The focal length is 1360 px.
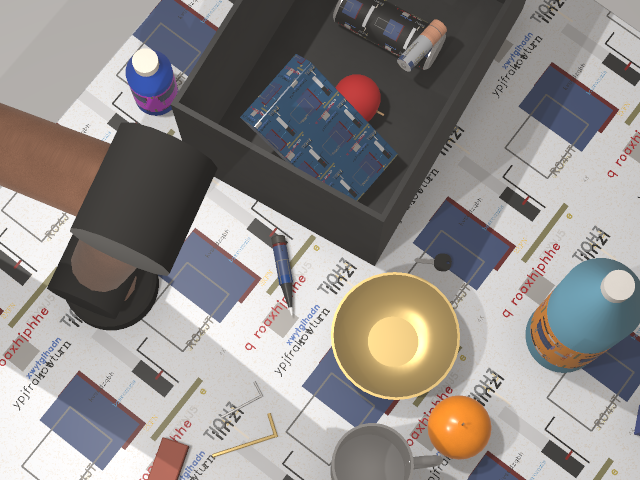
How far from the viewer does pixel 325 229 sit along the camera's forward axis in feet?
5.230

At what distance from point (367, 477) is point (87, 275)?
1.382 ft

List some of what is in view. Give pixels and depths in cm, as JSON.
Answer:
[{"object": "bottle", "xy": [151, 81], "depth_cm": 158.3}, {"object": "bowl", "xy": [395, 336], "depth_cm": 161.0}]

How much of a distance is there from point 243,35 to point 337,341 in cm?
36.9

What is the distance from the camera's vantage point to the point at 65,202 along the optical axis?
1065 mm

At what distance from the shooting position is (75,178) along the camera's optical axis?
1051 millimetres

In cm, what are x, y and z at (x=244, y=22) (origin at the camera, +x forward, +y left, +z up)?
(153.2, 8.5, 24.5)

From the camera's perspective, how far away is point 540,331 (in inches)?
59.62

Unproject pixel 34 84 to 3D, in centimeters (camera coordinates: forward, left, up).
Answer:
(248.1, 52.1, 28.4)

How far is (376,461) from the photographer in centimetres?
157.6

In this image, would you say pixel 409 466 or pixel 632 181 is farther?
pixel 632 181

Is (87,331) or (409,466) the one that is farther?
(87,331)

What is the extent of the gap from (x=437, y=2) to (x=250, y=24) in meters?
0.275

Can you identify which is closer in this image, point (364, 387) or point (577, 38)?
point (364, 387)

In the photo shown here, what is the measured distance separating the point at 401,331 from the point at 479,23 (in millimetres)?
403

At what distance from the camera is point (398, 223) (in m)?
1.632

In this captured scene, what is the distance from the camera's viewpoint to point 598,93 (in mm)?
1684

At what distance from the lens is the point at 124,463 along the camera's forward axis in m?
1.579
